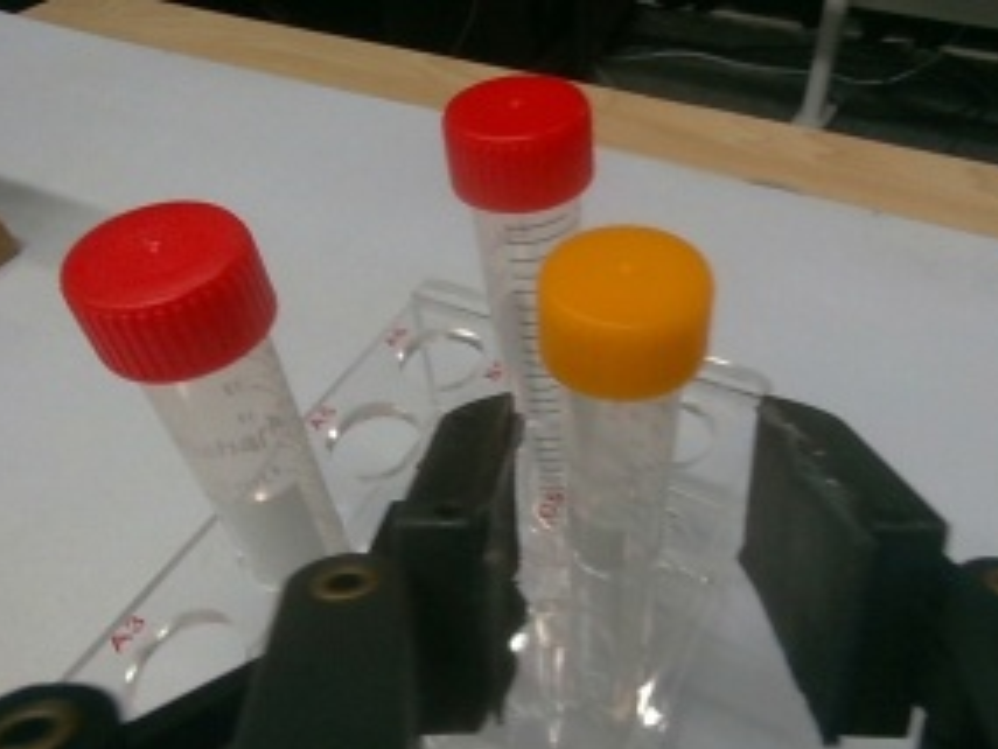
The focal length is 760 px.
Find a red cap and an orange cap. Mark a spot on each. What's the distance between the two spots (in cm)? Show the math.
Red cap: at (166, 288), depth ≈ 7.9 cm
Orange cap: at (625, 274), depth ≈ 8.7 cm
Difference across the image ≈ 4.9 cm
Depth difference = 8.7 - 7.9 = 0.8 cm
Distance = sqrt(difference across the image^2 + depth difference^2) = sqrt(4.9^2 + 0.8^2) = 5.0 cm
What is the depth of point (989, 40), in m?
1.684
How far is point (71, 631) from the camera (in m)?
0.191
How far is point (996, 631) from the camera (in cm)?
6.2
